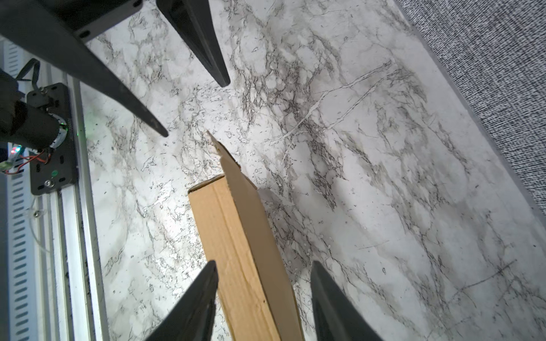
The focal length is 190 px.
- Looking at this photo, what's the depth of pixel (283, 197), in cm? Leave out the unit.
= 33.1
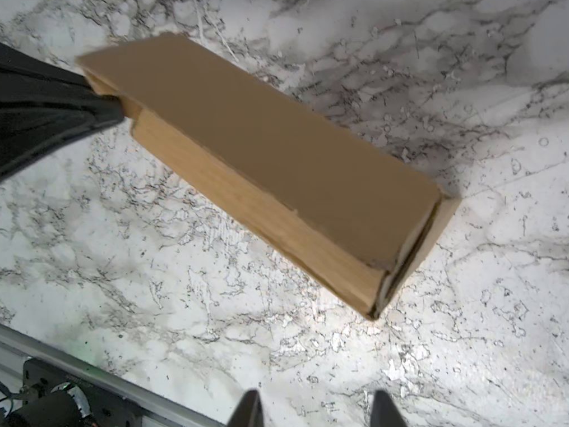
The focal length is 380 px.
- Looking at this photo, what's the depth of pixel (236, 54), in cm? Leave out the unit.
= 36.4
